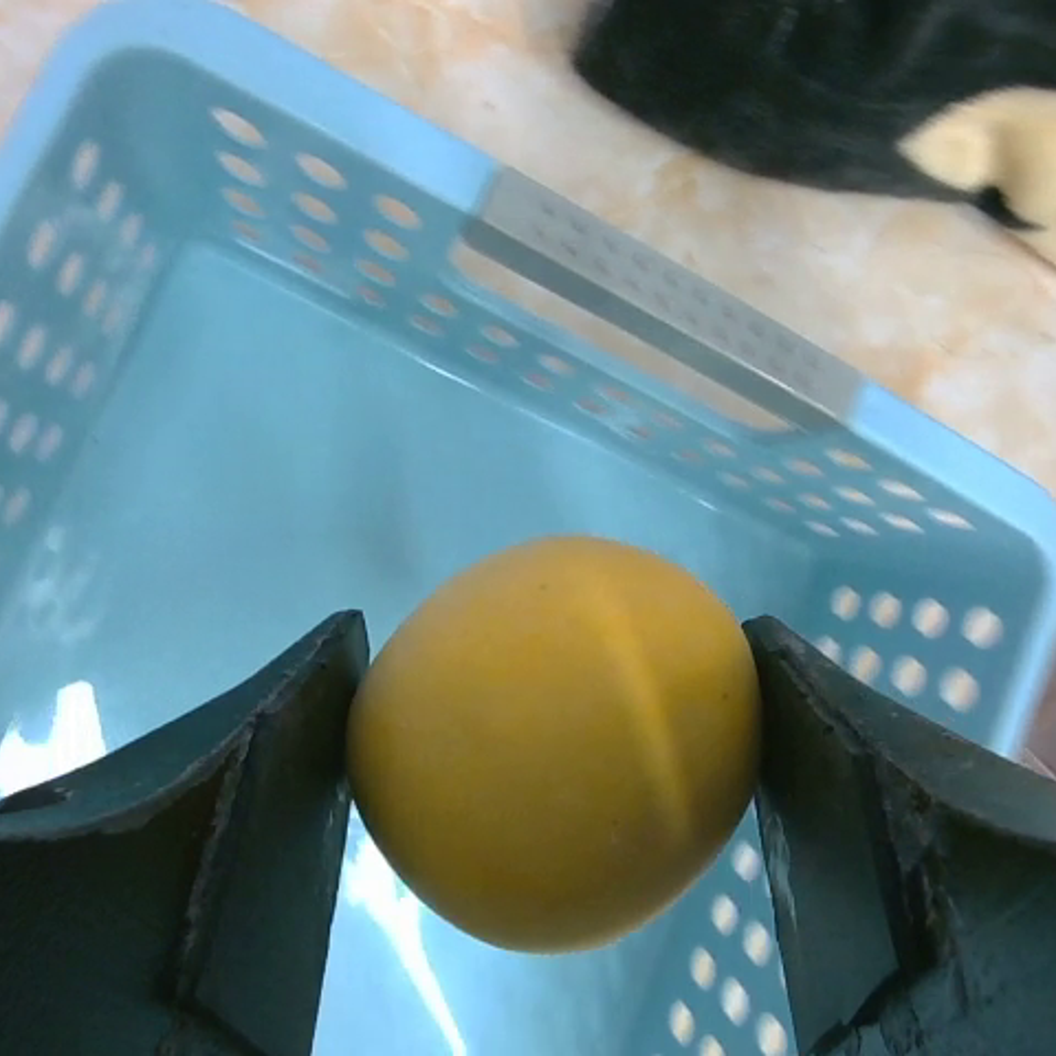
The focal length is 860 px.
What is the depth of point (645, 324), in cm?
15.8
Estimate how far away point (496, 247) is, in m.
0.152
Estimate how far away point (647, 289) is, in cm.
15.3
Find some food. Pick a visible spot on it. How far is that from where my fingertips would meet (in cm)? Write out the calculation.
Where the fingertips would meet: pixel (558, 640), depth ≈ 14.9 cm
Food: pixel (557, 716), depth ≈ 10.8 cm
Forward = object depth - fingertip depth = 10.8 - 14.9 = -4.1 cm
Right of the fingertips ≈ 0.0 cm
Down from the fingertips ≈ 0.4 cm
Total distance = sqrt(forward^2 + right^2 + down^2) = sqrt((-4.1)^2 + 0.0^2 + 0.4^2) = 4.1 cm
